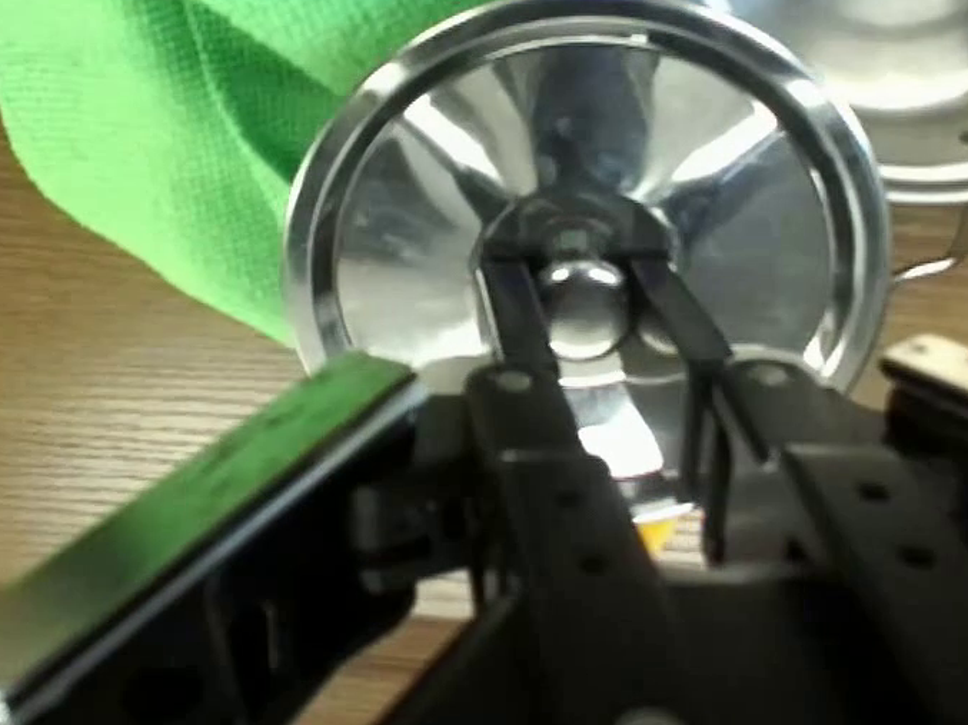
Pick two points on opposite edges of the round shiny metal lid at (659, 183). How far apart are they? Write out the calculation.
Actual size ≈ 9.7 cm
Edges: (301, 171), (881, 192)
Apparent size = √((881 − 301)² + (192 − 171)²) = 580 px
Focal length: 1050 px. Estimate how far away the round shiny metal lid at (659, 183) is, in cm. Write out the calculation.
Depth = focal length × actual size / apparent size = 1050 × 9.7 / 580 = 17.6 cm
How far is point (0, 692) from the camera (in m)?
0.079
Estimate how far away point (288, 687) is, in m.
0.108
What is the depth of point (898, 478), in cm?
9.9
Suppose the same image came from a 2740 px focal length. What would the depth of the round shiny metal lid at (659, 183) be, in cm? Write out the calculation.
Depth = focal length × actual size / apparent size = 2740 × 9.7 / 580 = 45.8 cm
